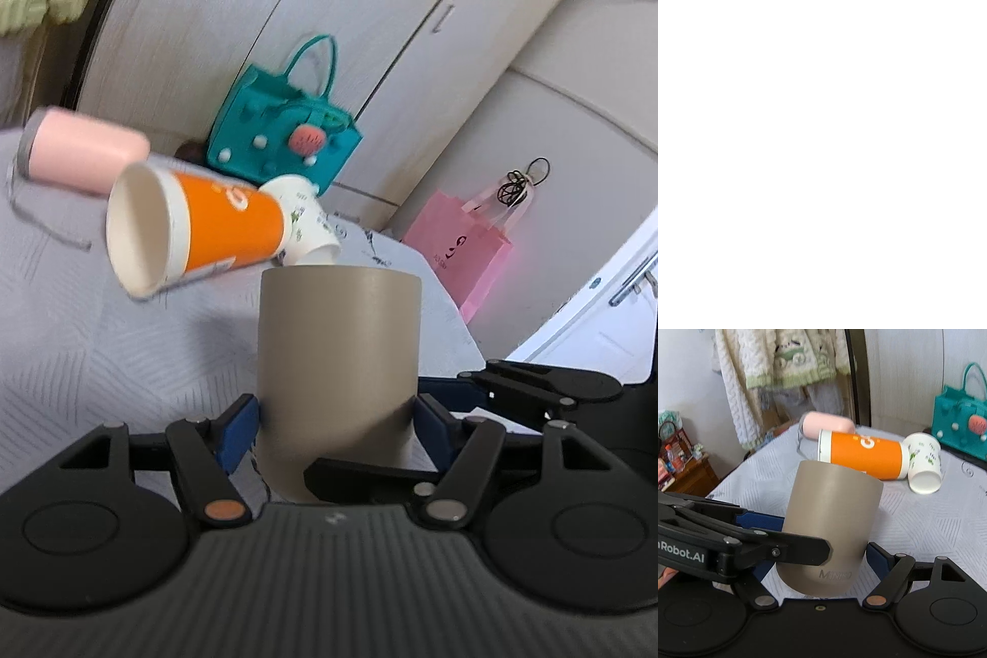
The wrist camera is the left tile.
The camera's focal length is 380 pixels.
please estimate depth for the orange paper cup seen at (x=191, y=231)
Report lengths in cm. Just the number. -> 21.5
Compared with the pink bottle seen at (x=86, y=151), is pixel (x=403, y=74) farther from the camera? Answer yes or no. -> Yes.
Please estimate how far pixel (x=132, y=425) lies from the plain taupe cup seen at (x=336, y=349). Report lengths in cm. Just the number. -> 12.6
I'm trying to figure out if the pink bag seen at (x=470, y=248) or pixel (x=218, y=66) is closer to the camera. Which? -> pixel (x=218, y=66)
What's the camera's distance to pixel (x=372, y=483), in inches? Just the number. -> 4.8
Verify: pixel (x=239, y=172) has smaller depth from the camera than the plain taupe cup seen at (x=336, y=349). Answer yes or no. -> No.
